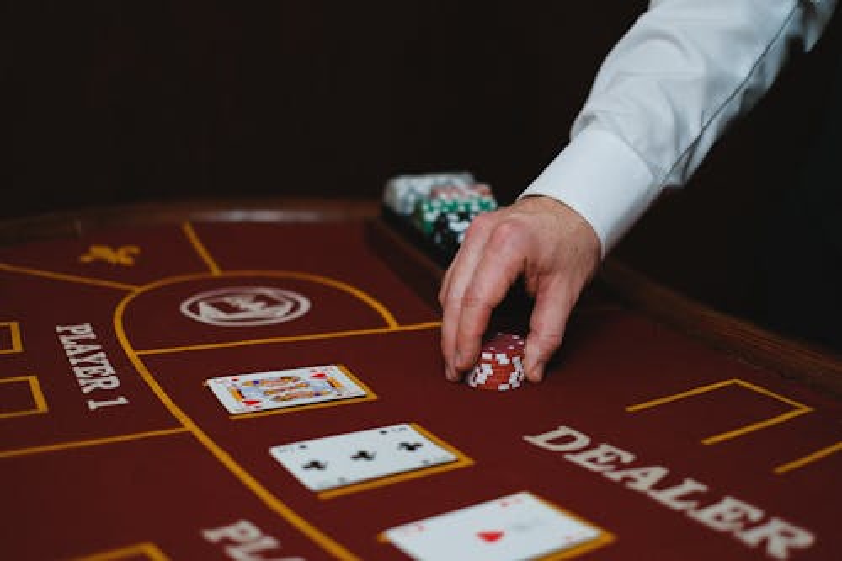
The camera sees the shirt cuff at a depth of 99.8 cm.
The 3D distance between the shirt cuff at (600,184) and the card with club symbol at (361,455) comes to 29.3 cm.
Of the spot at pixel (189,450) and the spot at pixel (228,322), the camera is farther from the spot at pixel (228,322).
